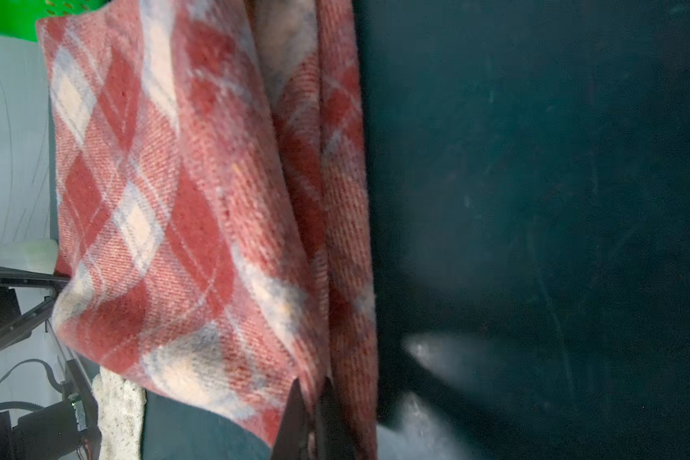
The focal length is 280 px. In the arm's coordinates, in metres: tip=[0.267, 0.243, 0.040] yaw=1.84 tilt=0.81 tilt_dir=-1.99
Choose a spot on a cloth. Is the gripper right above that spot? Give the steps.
Cloth: pixel (218, 296)
Where the gripper would land: (346, 365)
Gap right in the image ≈ -0.053 m
Gap up in the image ≈ 0.025 m
Image right, in the arm's axes = (cos(yaw), sin(yaw)) = (cos(1.84), sin(1.84)) = (-0.266, 0.964)
Image up, in the arm's axes = (-sin(yaw), cos(yaw)) = (-0.964, -0.266)
Move = gap right × image right + gap up × image up = -0.053 × (-0.266, 0.964) + 0.025 × (-0.964, -0.266) = (-0.010, -0.058) m
New position = tip + move = (0.267, 0.243) + (-0.010, -0.058) = (0.257, 0.185) m
Distance to move = √((-0.010)² + (-0.058)²) = 0.059 m
Lined up (within 0.02 m)? 0.059 ≥ 0.02, so no
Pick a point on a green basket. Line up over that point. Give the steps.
Green basket: pixel (5, 17)
Where the gripper would land: (346, 365)
Gap right in the image ≈ -0.286 m
Gap up in the image ≈ 0.226 m
Image right, in the arm's axes = (cos(yaw), sin(yaw)) = (cos(1.84), sin(1.84)) = (-0.266, 0.964)
Image up, in the arm's axes = (-sin(yaw), cos(yaw)) = (-0.964, -0.266)
Move = gap right × image right + gap up × image up = -0.286 × (-0.266, 0.964) + 0.226 × (-0.964, -0.266) = (-0.142, -0.336) m
New position = tip + move = (0.267, 0.243) + (-0.142, -0.336) = (0.125, -0.093) m
Distance to move = √((-0.142)² + (-0.336)²) = 0.365 m
Lined up already (within 0.02 m)? 0.365 ≥ 0.02, so no
